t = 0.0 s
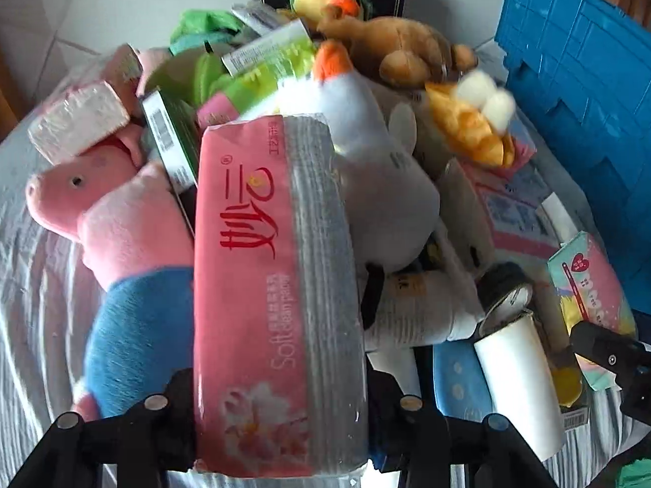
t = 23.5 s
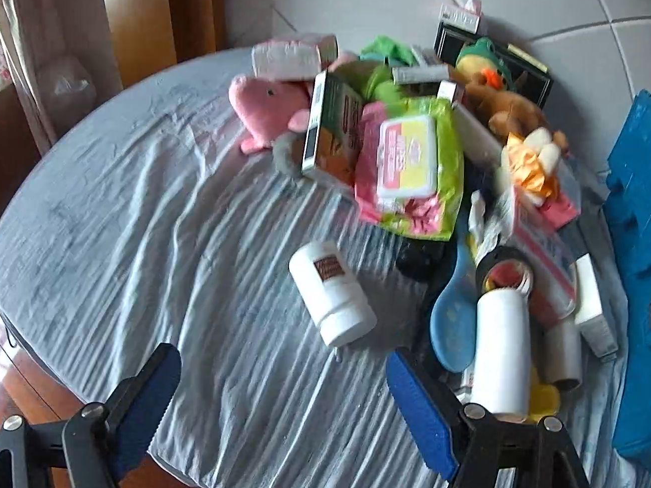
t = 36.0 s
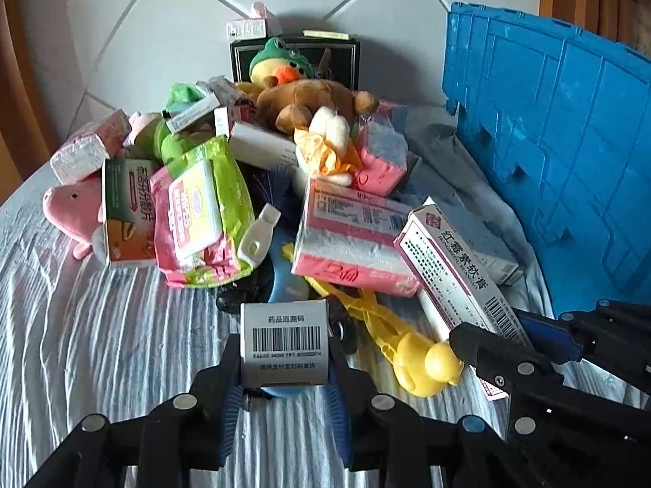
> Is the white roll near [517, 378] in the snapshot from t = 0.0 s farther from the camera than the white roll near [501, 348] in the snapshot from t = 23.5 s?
no
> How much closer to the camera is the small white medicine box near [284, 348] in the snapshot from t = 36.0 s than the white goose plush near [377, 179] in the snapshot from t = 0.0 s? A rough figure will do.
42 millimetres
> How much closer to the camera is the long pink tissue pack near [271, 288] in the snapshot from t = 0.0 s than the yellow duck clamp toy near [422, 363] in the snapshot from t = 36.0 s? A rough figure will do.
120 millimetres
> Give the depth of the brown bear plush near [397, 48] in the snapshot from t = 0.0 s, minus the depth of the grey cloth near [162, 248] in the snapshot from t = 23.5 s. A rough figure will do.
-71 millimetres
